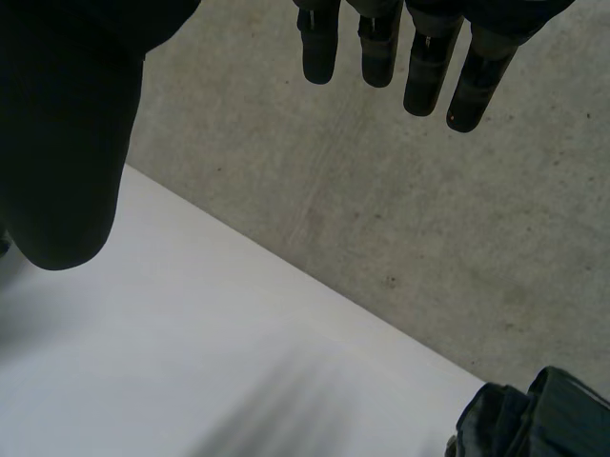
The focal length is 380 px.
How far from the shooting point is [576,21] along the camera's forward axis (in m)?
0.538

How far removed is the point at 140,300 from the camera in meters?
0.448

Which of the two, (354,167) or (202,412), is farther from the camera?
(354,167)

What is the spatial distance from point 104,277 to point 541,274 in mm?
637

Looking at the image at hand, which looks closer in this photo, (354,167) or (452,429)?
(452,429)

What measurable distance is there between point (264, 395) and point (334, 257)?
36.8 cm

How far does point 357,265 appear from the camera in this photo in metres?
0.708

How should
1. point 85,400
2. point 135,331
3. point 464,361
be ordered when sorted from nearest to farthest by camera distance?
1. point 85,400
2. point 135,331
3. point 464,361

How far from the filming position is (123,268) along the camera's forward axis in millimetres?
492

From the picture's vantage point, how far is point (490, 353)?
0.633m

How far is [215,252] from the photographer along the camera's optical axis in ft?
2.153

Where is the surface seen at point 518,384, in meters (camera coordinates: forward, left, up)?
(0.621, -0.363, -0.266)

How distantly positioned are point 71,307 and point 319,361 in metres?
0.297

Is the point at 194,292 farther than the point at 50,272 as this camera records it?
Yes

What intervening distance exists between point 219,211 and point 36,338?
19.65 inches

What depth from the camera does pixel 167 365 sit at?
14.66 inches

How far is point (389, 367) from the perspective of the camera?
21.64 inches

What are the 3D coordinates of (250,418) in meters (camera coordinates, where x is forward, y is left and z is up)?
(0.355, 0.049, -0.184)

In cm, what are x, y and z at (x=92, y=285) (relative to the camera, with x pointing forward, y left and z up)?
(43.5, 24.3, -7.0)

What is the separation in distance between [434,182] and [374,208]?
0.371ft

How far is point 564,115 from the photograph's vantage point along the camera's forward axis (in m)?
0.555

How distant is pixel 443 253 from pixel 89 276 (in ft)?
1.762

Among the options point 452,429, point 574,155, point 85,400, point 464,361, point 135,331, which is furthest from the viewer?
point 464,361
